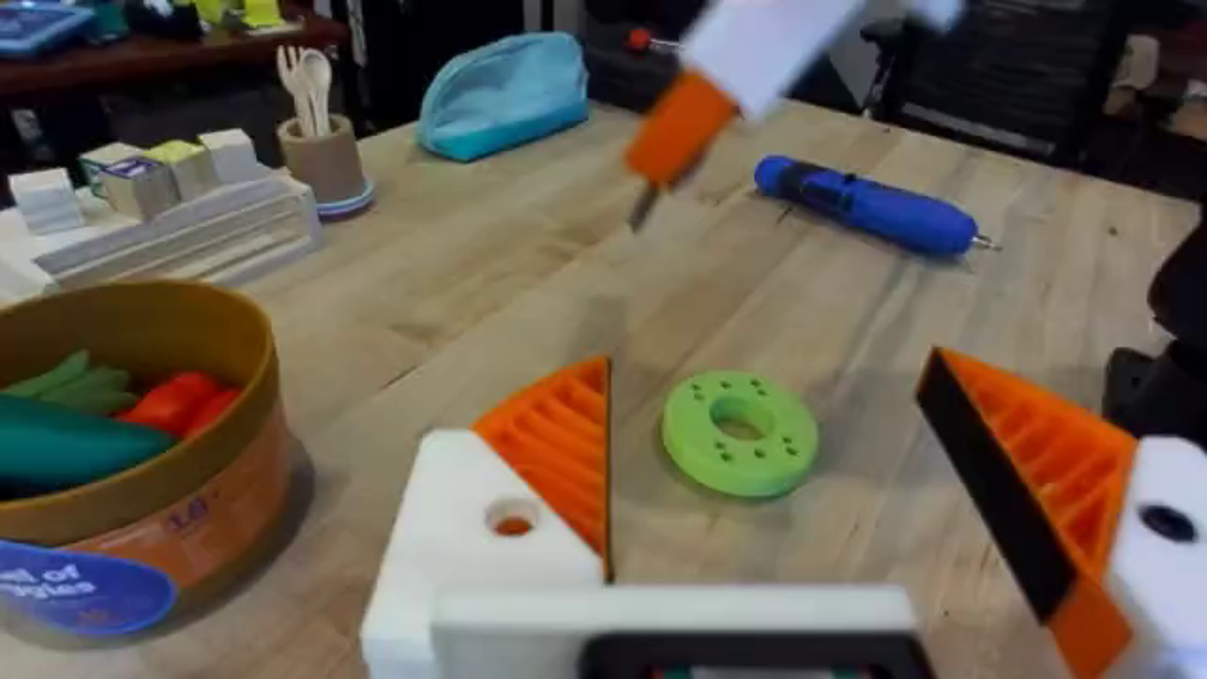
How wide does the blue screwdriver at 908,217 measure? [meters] Maybe 0.041 meters.
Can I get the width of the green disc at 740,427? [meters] Just about 0.087 meters.
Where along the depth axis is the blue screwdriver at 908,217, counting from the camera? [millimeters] Maybe 592 millimeters.
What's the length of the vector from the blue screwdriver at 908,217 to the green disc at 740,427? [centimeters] 30.4 centimeters or so.
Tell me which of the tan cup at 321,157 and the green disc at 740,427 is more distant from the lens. The tan cup is farther.
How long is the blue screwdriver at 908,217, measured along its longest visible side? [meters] It's 0.231 meters long.
